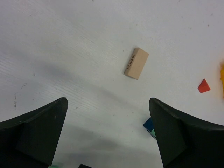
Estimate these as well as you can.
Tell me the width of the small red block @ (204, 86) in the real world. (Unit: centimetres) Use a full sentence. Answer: To fit around the small red block @ (204, 86), the fingers should spread 3.0 centimetres.
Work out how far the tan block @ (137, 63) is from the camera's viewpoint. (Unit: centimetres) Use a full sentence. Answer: The distance from the camera to the tan block @ (137, 63) is 27.6 centimetres.
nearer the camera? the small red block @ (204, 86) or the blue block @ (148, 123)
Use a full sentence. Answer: When the small red block @ (204, 86) and the blue block @ (148, 123) are compared by distance to the camera, the closer is the blue block.
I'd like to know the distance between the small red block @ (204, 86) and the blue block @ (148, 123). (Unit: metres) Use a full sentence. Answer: A string stretched from the small red block @ (204, 86) to the blue block @ (148, 123) would measure 0.222 metres.
